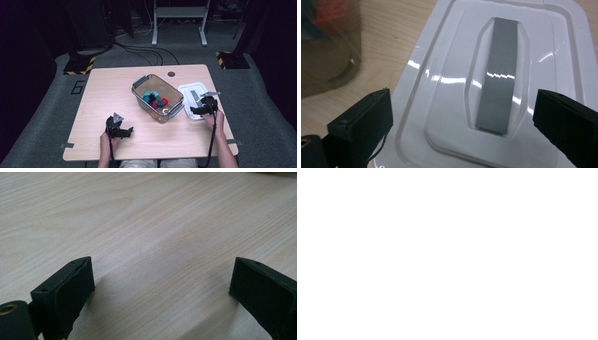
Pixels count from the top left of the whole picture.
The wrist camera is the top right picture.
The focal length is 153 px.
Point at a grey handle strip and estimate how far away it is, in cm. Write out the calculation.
Location: (502, 73)
Edge pixels: (486, 74), (514, 79)
Span in pixels = √((514 - 486)² + (79 - 74)²) = 28 px
Real span ≈ 2.4 cm
Distance = focal length × real span / span in pixels = 153 × 2.4 / 28 = 13.1 cm
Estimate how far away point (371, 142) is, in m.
0.068
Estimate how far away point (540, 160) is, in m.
0.109
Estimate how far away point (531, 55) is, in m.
0.149
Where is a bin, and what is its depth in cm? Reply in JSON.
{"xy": [329, 49], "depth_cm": 16.7}
